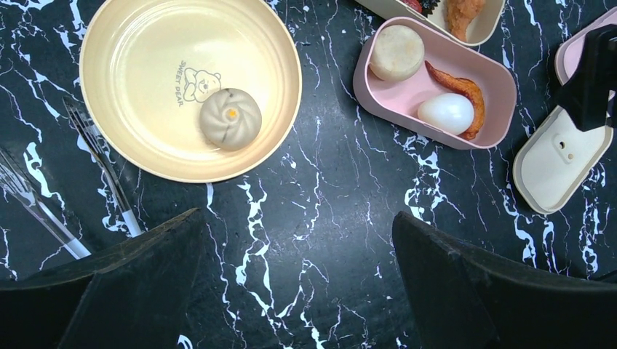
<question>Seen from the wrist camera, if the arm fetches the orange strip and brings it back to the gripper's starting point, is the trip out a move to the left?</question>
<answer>No.</answer>
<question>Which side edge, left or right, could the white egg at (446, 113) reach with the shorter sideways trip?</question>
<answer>Right.</answer>
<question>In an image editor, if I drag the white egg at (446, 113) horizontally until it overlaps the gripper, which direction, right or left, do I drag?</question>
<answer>Left.</answer>
